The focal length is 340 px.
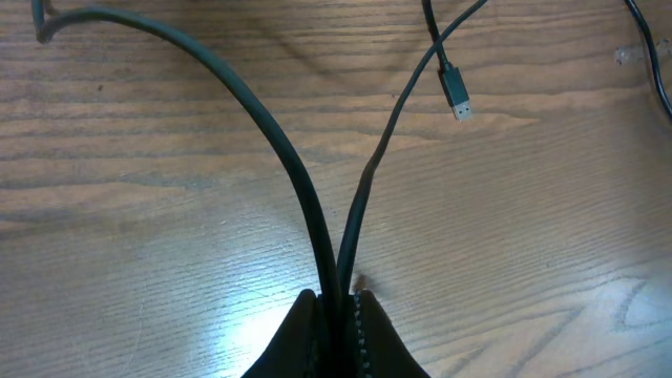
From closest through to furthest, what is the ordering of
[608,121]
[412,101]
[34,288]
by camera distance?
[34,288]
[412,101]
[608,121]

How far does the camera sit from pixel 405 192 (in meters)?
0.26

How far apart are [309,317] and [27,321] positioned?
0.714ft

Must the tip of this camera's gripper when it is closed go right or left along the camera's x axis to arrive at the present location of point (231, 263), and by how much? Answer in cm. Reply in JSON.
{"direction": "left", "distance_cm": 7.1}

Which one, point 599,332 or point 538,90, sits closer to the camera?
point 538,90

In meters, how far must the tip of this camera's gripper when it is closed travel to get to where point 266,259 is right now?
0.15

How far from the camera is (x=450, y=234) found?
0.904 ft

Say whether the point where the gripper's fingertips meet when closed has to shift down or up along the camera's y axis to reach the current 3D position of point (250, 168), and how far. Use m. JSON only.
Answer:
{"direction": "up", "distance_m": 0.048}

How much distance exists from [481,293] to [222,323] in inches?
8.18

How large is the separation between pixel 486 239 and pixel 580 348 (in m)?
0.16

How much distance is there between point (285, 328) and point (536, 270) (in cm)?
30.2

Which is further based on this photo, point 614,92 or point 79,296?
point 614,92

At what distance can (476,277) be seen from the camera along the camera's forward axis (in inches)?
11.22

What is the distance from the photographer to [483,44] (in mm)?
275

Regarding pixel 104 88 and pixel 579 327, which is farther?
pixel 579 327

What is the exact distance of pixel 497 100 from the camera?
28.1 centimetres

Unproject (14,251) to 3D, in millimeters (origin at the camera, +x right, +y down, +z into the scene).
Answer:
(-185, 35, 193)

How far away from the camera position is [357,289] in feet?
0.83

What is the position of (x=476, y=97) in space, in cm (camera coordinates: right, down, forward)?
(11.1, -7.5, 27.5)

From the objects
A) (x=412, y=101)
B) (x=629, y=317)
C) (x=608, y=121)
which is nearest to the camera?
(x=412, y=101)

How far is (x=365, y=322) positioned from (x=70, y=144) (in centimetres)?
21.2

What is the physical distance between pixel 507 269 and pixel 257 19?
279 millimetres

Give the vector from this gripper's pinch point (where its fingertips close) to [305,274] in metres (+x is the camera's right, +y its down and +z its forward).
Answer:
(-0.023, 0.027, 0.147)

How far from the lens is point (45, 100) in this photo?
7.61 inches

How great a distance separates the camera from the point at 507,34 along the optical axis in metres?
0.28

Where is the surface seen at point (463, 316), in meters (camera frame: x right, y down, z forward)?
(0.104, 0.106, 0.284)

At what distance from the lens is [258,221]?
0.759ft
